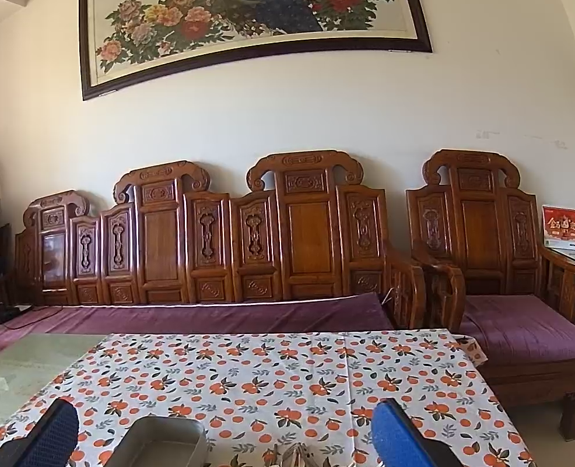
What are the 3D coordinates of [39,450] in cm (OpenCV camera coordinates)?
(-6.7, 5.8, 6.8)

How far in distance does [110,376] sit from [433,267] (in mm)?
993

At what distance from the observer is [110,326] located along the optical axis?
4.425ft

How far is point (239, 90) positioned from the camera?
5.401 ft

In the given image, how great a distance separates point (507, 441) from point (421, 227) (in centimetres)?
118.3

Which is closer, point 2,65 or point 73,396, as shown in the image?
point 73,396

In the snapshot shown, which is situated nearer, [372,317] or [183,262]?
[372,317]

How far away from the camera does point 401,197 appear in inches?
63.90

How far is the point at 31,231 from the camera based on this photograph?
70.39 inches

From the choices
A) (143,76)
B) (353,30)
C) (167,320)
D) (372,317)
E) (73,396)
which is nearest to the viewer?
(73,396)

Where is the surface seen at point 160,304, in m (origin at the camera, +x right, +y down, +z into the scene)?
(-0.609, 0.333, 1.620)

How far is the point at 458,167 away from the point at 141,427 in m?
1.61

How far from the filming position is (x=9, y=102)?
174.8 cm

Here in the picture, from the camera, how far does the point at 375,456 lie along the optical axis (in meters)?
0.46

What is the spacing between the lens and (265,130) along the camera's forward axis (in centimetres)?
165.9

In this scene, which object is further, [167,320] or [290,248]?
[290,248]

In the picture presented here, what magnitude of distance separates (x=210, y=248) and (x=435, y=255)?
3.395 ft

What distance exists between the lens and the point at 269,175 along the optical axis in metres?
1.66

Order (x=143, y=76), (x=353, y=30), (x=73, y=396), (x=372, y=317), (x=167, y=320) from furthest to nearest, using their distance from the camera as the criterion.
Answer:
(x=143, y=76), (x=353, y=30), (x=167, y=320), (x=372, y=317), (x=73, y=396)

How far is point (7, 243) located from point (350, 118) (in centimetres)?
216.3

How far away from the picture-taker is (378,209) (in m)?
1.57

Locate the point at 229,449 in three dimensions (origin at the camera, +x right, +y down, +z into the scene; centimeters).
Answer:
(-8.3, 33.8, 48.8)

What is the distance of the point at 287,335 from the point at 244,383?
0.26 metres
